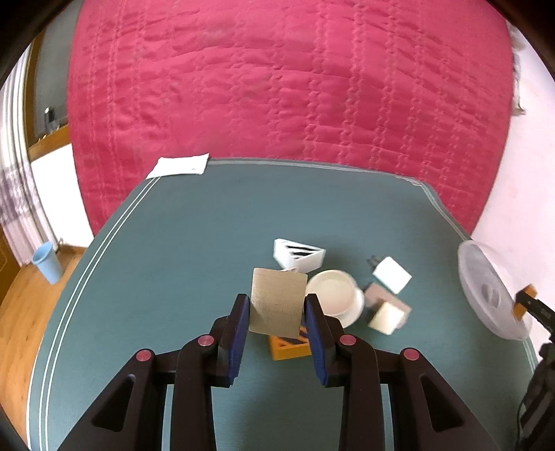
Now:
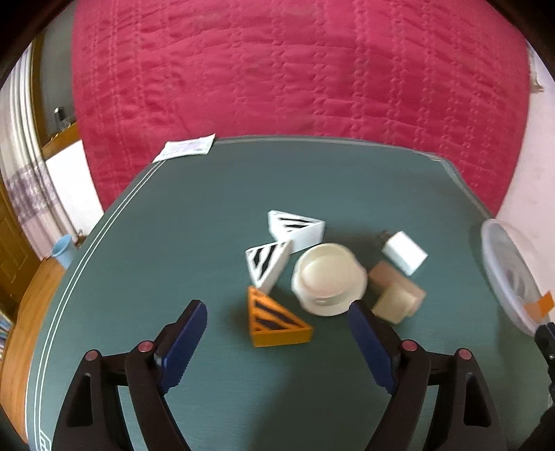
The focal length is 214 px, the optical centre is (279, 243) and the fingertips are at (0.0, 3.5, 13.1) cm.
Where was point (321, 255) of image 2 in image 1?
[326, 279]
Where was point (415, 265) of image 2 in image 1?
[402, 285]
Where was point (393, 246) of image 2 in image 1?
[382, 270]
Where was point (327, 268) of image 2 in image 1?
[331, 291]
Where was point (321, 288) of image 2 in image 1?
[327, 308]
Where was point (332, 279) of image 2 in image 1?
[335, 300]
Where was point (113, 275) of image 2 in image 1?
[122, 289]
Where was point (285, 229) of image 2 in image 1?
[293, 257]
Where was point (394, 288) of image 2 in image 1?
[385, 305]
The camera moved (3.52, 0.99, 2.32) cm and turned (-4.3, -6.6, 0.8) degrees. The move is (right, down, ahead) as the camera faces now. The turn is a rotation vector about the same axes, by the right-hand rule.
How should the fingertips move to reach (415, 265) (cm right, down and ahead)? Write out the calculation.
Match in image 1: (402, 285)
Lens distortion: noticeable, but triangulation still works here
Without the rotation = (402, 285) rotated by (4.3, 6.6, -0.8) degrees = (436, 269)
Parallax in x = 436 − 415 = 21 px
Pixels from centre = 436 − 279 = 157 px
Depth = (focal length × move right − pixels from centre × move ahead) ÷ parallax = (214 × 3.52 − 157 × 2.32) ÷ 21 = (753.28 − 364.24) ÷ 21 = 389.04 ÷ 21 = 18.5 cm
Right of the camera ≈ 13.9 cm
Down from the camera ≈ 2.3 cm
From the fingertips = (right, down, depth) − fingertips = (13.9, 2.3, 18.5) − (0.0, 3.5, 13.1) = (13.9, -1.2, 5.4) cm
If I closed now, would that point be between the fingertips? no
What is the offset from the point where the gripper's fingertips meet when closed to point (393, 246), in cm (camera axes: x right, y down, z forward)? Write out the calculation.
Match in image 1: (382, 270)
Lens distortion: noticeable, but triangulation still works here
Without the rotation = (382, 270) rotated by (4.3, 6.6, -0.8) degrees = (414, 253)
Parallax in x = 414 − 393 = 21 px
Pixels from centre = 414 − 279 = 135 px
Depth = (focal length × move right − pixels from centre × move ahead) ÷ parallax = (214 × 3.52 − 135 × 2.32) ÷ 21 = (753.28 − 313.2) ÷ 21 = 440.08 ÷ 21 = 21.0 cm
Right of the camera ≈ 12.4 cm
Down from the camera ≈ 0.4 cm
From the fingertips = (right, down, depth) − fingertips = (12.4, 0.4, 21.0) − (0.0, 3.5, 13.1) = (12.4, -3.1, 7.9) cm
If I closed now, would that point be between the fingertips? no
